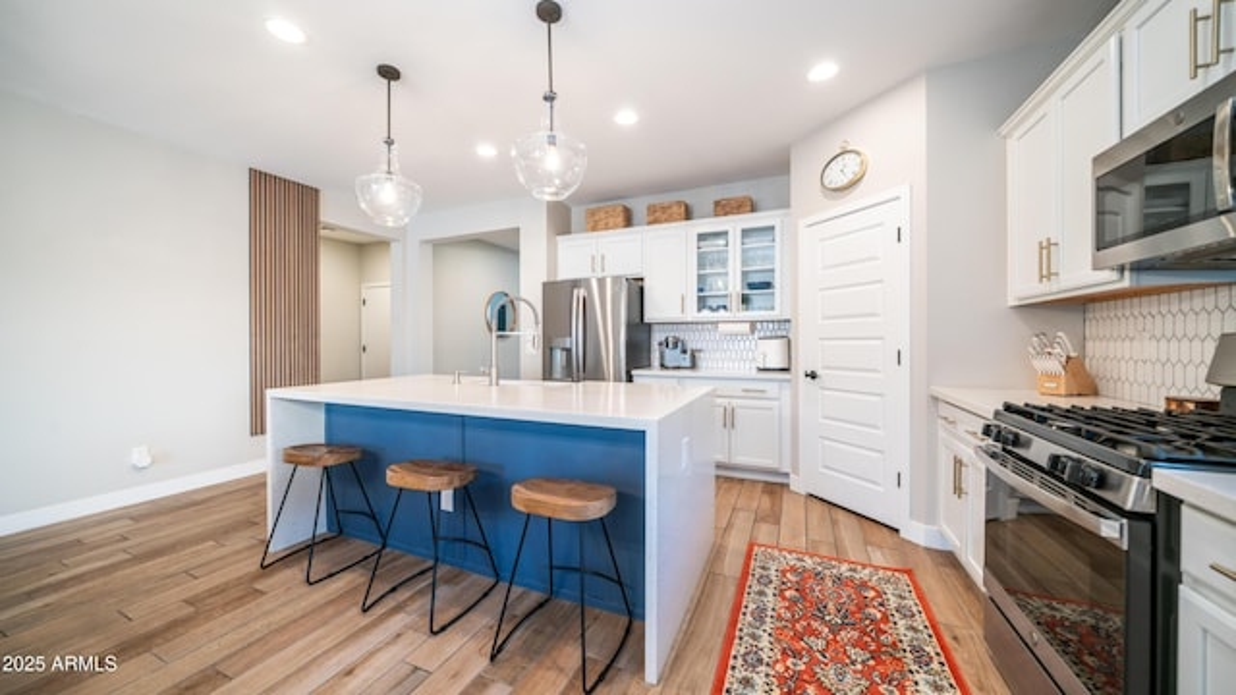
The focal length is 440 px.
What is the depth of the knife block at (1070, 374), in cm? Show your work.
Opposite edges: (1036, 380), (1093, 377)
Actual size ≈ 26.8 cm
Size in pixels = √((1093 − 1036)² + (380 − 377)²) = 57 px
Distance from the camera = focal length × actual size ÷ size in pixels = 440 × 26.8 ÷ 57 = 206.9 cm
